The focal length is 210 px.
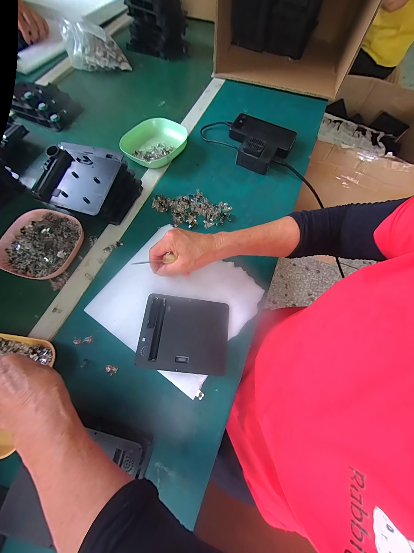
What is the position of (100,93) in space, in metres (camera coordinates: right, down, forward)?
(-0.295, -0.506, 0.574)

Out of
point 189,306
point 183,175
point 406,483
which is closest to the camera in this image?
point 406,483

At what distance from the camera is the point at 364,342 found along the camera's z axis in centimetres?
19.9

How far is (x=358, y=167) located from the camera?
28.96 inches

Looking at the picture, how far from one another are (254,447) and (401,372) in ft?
0.773

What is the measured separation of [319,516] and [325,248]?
1.008ft

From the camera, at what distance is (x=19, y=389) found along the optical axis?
221mm

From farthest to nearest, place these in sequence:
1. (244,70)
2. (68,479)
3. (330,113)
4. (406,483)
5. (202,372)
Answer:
(330,113) > (244,70) > (202,372) > (68,479) > (406,483)

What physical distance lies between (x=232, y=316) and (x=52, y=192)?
374 millimetres

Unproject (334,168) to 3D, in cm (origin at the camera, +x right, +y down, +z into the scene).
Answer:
(47.1, -40.0, 76.8)

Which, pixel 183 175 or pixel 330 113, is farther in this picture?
pixel 330 113

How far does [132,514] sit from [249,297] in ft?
0.930

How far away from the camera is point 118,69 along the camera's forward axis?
0.611m

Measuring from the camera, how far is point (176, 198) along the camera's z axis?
1.448 ft

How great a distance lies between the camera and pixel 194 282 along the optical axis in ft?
1.192

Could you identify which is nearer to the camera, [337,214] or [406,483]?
[406,483]

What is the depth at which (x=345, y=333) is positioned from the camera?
0.716 feet

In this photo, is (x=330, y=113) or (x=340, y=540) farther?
(x=330, y=113)

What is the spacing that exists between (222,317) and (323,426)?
0.190 metres

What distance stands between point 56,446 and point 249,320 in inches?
10.78

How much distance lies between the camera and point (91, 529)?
5.92 inches

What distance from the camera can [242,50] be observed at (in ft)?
2.218

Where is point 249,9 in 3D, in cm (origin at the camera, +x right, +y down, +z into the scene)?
(11.9, -74.8, 58.2)
